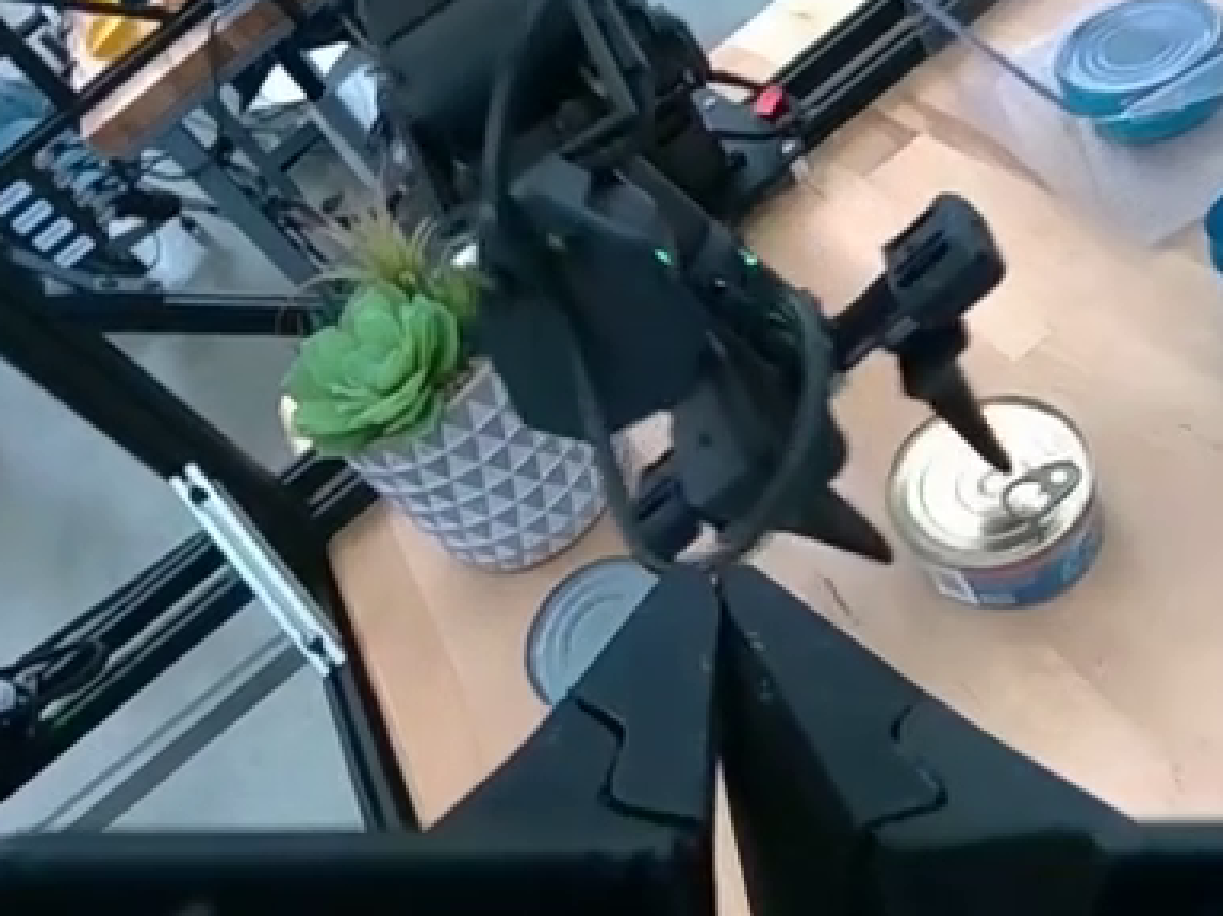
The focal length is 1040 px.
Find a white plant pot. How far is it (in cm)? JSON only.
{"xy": [490, 483], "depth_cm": 53.8}
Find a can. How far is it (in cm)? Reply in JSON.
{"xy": [1001, 531], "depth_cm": 42.2}
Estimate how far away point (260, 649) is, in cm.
65.6
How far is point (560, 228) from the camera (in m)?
0.301
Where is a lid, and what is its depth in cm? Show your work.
Position in the image: (1151, 36)
Edge pixels: (1061, 90), (1209, 3)
Apparent size = sqrt((1209 - 1061)^2 + (90 - 3)^2) = 172 px
Physical size: about 8.9 cm
Distance = focal length * physical size / apparent size = 1040 * 8.9 / 172 = 53.8 cm
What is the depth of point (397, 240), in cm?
54.4
